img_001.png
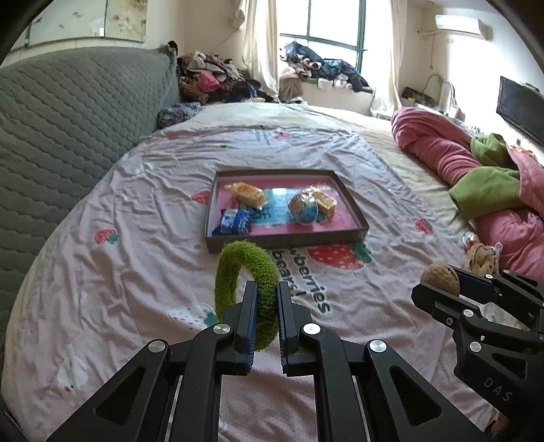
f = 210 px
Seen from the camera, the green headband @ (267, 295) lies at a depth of 0.113 metres.
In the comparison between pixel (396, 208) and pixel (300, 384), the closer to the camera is pixel (300, 384).
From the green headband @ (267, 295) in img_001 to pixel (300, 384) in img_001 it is 0.161 metres.
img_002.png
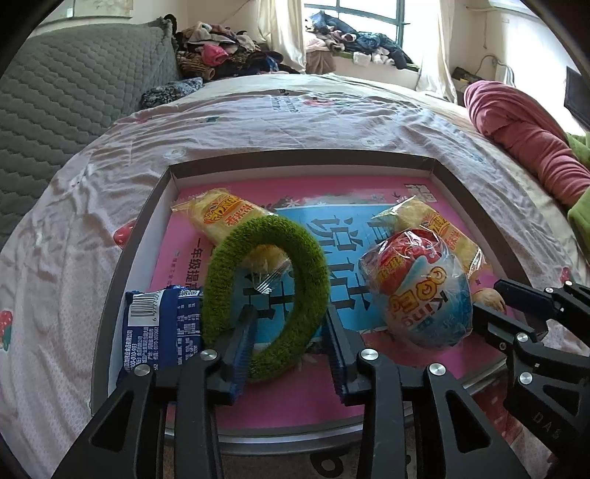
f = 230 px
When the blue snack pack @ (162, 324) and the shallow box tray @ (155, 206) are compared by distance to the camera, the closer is the blue snack pack.
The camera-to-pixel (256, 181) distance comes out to 0.215 metres.
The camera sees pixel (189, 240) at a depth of 0.169 metres.
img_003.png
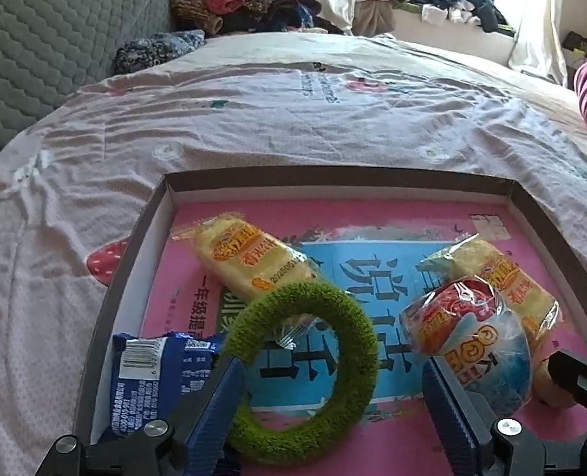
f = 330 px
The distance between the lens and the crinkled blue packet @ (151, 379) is 0.130 metres.
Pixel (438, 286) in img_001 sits 0.104 metres from the camera.
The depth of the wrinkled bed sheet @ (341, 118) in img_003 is 0.371 metres.
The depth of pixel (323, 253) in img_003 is 0.219 metres.
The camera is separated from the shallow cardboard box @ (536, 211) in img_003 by 0.223 metres.
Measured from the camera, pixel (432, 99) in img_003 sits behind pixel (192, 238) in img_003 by 0.279 metres.
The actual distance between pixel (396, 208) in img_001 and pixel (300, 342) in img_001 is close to 0.513 metres.
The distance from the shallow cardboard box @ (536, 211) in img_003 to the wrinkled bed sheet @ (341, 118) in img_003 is 0.236 metres.
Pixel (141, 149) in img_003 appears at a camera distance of 0.334 metres.
